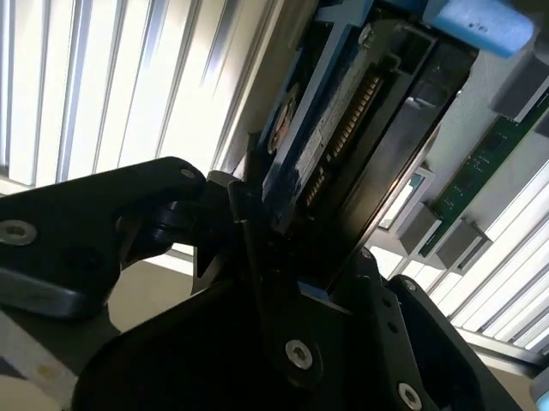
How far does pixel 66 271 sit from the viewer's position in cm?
6.3

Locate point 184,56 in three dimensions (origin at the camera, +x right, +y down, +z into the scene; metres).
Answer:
(-0.055, -0.091, 0.209)

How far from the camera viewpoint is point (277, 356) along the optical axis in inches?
2.49

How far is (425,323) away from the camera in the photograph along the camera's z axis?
0.330 feet

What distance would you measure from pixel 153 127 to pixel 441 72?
8.05 inches

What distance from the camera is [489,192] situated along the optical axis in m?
0.246

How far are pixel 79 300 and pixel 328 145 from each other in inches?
2.43

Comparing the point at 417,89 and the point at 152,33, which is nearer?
the point at 417,89

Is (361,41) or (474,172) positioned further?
(474,172)

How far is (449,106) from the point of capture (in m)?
0.068

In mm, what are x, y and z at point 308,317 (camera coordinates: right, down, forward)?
(8, 26, 77)

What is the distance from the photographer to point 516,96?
8.01 inches

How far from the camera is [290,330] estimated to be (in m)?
0.070

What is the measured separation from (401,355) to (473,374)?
0.022 m

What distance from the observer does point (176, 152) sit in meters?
0.241

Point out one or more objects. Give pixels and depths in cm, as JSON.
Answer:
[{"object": "disk", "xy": [343, 128], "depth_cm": 7.9}]

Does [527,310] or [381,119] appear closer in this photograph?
[381,119]
